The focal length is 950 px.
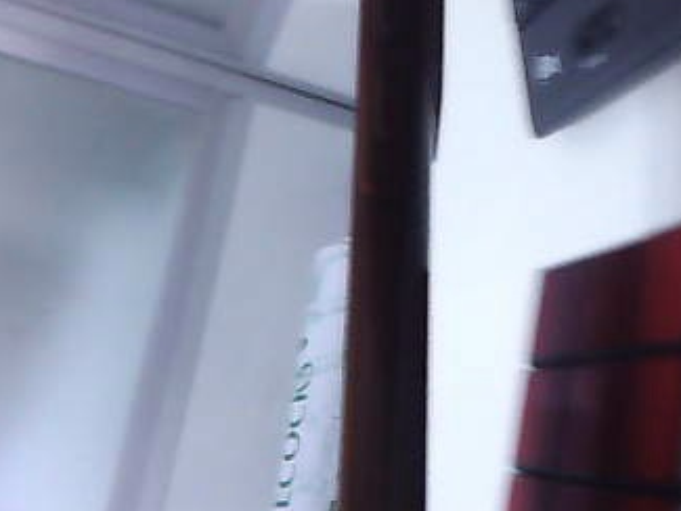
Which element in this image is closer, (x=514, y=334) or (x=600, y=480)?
(x=600, y=480)

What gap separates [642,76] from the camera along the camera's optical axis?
262 millimetres

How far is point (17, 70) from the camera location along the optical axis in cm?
73.0

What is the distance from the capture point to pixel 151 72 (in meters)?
0.731

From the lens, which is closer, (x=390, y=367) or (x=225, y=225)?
(x=390, y=367)

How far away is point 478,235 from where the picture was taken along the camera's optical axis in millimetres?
388

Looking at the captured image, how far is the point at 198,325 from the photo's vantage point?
2.307 ft

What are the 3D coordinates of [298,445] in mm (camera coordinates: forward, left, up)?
(592, 26, -117)

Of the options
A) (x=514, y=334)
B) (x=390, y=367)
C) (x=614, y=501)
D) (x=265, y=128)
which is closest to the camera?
(x=390, y=367)

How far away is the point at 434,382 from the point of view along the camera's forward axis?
15.66 inches

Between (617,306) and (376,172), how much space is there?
60mm

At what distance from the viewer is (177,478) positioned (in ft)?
2.214

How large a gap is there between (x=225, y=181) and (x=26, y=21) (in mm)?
168

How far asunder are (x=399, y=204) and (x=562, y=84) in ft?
0.708

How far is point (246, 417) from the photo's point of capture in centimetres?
69.5

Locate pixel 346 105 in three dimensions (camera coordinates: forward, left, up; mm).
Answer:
(761, -6, 117)

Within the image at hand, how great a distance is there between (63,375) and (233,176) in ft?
0.610

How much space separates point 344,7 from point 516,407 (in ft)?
1.254

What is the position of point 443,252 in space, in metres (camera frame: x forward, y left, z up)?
(0.429, -0.046, 0.002)

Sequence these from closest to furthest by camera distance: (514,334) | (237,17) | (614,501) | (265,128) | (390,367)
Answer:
(390,367), (614,501), (514,334), (237,17), (265,128)

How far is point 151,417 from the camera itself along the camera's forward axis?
68.5 cm
